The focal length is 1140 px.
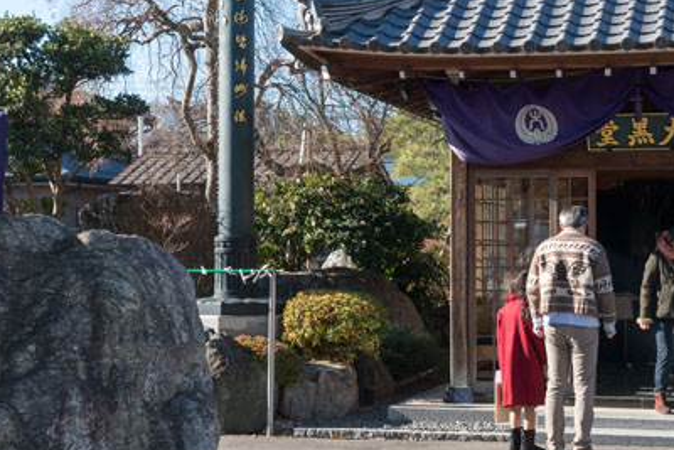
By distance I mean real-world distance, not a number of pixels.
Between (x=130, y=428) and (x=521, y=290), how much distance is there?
552 centimetres

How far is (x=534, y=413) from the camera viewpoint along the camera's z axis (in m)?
9.89

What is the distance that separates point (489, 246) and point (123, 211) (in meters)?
8.81

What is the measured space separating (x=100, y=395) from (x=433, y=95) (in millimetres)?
7148

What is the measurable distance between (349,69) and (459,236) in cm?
203

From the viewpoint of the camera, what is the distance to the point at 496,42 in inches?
411

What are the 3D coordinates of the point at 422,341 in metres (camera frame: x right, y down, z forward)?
(1.08, 1.46, 14.63)

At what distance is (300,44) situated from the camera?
34.8ft

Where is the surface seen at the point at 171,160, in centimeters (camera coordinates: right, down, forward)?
(-460, -178, 3136)

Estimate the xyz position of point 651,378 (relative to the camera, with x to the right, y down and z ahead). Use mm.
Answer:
(3870, 1875, 14309)

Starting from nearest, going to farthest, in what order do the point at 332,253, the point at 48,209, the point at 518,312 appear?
the point at 518,312, the point at 332,253, the point at 48,209

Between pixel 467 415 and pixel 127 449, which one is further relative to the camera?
pixel 467 415

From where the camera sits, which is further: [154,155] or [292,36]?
[154,155]

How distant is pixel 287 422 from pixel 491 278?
2.53m

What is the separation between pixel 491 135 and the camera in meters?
11.2

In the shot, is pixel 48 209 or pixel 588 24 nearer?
pixel 588 24

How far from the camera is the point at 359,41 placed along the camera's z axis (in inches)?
418

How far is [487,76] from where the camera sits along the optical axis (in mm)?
11173

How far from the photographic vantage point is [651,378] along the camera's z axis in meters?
14.3

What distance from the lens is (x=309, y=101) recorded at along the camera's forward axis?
21.8 metres

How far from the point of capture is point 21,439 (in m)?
4.52

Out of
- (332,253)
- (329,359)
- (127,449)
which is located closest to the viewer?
(127,449)

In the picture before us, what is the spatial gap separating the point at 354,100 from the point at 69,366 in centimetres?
1793
